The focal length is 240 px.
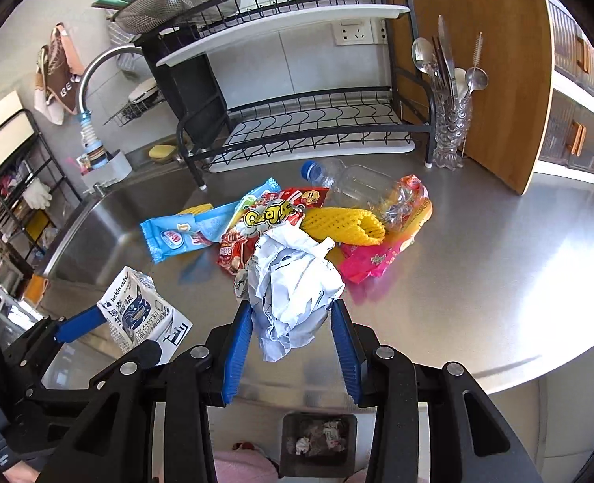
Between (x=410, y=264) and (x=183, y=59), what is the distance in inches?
15.98

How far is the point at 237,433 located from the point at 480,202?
3.535 feet

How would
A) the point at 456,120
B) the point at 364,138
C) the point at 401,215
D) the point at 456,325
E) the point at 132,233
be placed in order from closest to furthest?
the point at 456,325, the point at 401,215, the point at 456,120, the point at 364,138, the point at 132,233

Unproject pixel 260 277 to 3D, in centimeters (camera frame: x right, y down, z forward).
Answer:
(-1.5, 1.5, 10.0)

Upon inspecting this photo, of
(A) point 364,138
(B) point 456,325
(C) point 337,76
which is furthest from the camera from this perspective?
(C) point 337,76

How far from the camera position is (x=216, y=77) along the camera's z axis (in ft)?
1.509

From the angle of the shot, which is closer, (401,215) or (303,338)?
(303,338)

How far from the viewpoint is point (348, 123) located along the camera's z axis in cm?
41.1

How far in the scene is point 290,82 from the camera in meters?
0.479

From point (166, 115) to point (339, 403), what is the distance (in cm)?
75.1

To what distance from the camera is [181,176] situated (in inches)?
22.82

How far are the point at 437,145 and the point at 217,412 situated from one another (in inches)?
45.16

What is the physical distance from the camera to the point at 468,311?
187 mm

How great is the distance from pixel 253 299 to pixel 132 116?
54.7cm

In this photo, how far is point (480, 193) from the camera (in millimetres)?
285

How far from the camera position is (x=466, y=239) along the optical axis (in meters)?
0.241

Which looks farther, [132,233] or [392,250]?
[132,233]

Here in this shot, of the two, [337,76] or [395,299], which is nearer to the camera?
[395,299]

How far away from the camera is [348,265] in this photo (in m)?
0.245

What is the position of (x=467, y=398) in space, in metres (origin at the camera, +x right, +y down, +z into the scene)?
(0.052, 0.046, 0.048)

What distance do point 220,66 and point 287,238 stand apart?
56.0cm

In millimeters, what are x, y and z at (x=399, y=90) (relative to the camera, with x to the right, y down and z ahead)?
(220, -325, 413)

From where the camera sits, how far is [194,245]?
0.302 meters
